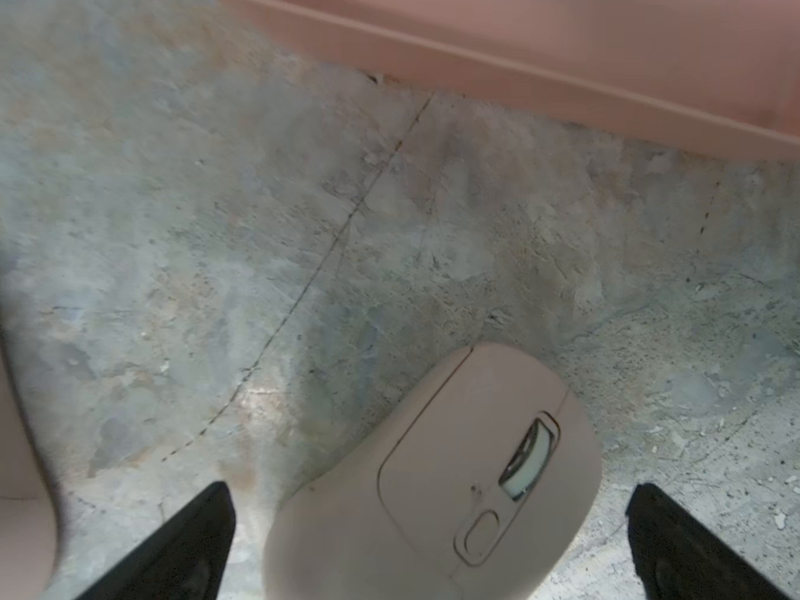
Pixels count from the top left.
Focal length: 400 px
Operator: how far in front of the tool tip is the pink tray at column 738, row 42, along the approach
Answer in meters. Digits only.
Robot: 0.081
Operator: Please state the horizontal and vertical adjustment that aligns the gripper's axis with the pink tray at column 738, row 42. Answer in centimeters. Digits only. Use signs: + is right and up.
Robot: [9.8, 9.4]
